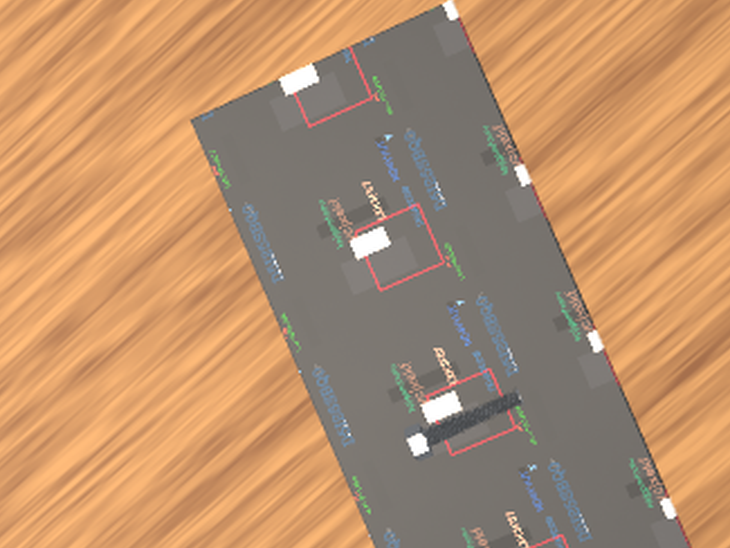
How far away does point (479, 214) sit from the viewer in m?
0.242

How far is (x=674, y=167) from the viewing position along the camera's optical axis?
0.927 feet

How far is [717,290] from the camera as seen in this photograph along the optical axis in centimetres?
27.8

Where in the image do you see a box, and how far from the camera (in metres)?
[448,324], 0.242 metres

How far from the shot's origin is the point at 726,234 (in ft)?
0.915

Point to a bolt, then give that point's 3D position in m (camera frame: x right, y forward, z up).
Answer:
[454, 425], at (0.027, 0.234, -0.045)

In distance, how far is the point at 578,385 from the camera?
236 millimetres

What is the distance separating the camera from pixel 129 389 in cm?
30.5

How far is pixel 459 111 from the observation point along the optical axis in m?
0.244

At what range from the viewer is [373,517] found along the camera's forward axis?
242 mm
